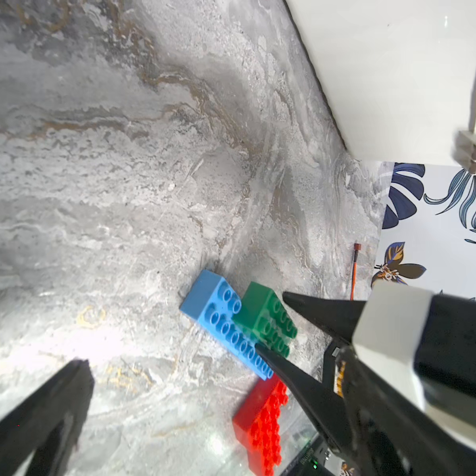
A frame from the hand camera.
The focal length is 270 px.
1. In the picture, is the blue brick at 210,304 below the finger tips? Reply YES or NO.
NO.
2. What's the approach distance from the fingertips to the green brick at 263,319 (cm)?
8.4 centimetres.
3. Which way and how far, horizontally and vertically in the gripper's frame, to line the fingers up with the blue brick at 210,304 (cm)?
0.4 centimetres left, then 3.6 centimetres down.
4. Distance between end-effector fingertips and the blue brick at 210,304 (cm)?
8.2 centimetres.
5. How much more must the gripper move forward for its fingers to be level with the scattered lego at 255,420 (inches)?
3.2 inches.
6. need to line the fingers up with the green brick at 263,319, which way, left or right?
Right.
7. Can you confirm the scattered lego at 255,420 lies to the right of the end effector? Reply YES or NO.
YES.
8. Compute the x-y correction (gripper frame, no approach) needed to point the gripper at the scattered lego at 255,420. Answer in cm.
3.6 centimetres right, then 17.5 centimetres down.
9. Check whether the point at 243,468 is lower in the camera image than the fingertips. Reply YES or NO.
YES.
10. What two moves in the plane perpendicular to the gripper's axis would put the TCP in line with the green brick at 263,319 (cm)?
3.5 centimetres right, then 5.9 centimetres down.
